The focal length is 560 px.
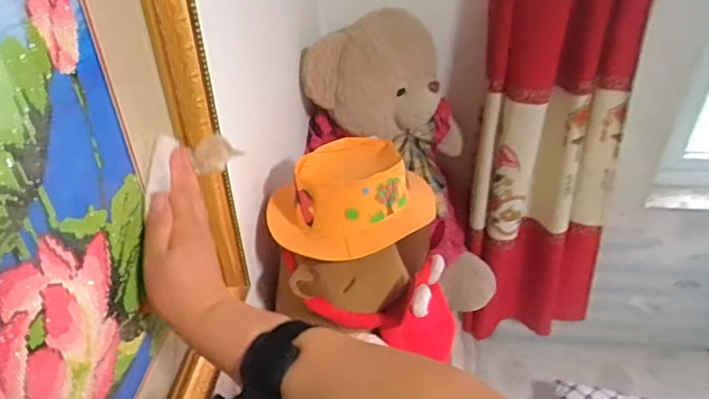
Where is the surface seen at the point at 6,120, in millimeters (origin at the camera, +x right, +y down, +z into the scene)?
(-184, -42, 294)

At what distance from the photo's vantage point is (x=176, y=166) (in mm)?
457

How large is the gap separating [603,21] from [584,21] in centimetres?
2.7

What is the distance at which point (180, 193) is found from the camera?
45.1 cm

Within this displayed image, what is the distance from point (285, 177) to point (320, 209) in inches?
3.85

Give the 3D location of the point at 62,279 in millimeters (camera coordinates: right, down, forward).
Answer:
(-182, 50, 346)

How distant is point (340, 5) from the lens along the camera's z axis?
1002 millimetres

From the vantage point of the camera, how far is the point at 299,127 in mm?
978

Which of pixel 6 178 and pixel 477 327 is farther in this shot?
pixel 477 327

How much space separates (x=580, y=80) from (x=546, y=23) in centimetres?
11.8

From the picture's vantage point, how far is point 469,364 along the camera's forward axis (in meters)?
1.273

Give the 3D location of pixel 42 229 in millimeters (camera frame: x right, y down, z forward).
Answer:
(-184, 18, 328)

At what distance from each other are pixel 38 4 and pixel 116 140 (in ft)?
0.357

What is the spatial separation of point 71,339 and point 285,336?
139 mm

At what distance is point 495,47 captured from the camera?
3.011 ft

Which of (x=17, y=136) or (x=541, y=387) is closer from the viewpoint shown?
(x=17, y=136)

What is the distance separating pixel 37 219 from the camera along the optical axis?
0.323 meters

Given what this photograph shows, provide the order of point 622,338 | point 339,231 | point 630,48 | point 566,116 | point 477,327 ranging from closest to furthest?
1. point 339,231
2. point 630,48
3. point 566,116
4. point 477,327
5. point 622,338

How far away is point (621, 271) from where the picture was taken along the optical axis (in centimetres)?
134.3

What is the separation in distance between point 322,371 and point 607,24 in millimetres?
694

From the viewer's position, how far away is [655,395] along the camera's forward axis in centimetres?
113.2

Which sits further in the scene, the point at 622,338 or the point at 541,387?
the point at 622,338

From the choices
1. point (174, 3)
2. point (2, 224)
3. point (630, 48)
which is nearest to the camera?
point (2, 224)
